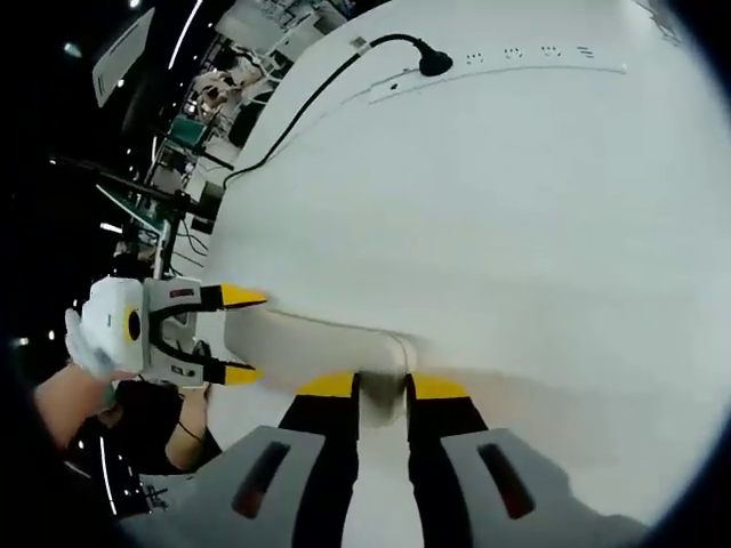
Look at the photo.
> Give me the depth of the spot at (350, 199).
Approximately 8.2 inches.
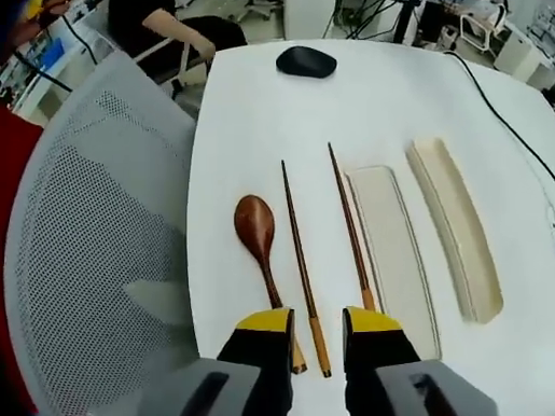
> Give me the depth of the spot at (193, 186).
Approximately 10.2 inches.
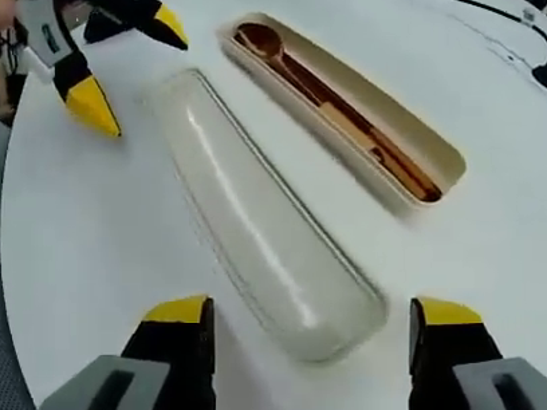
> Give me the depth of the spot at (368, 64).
Approximately 8.7 inches.
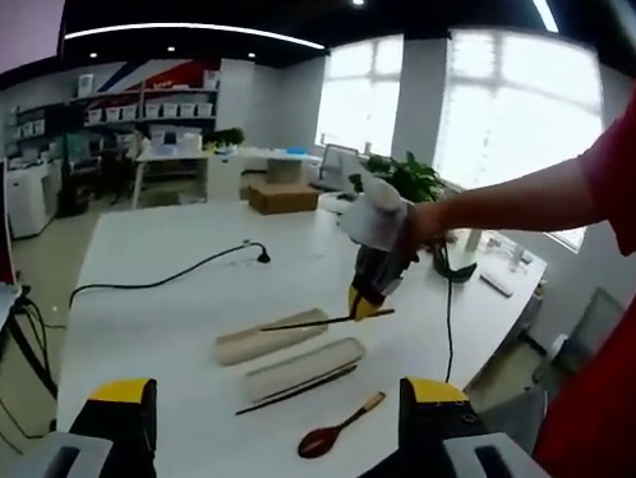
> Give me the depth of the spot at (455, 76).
Approximately 92.2 inches.
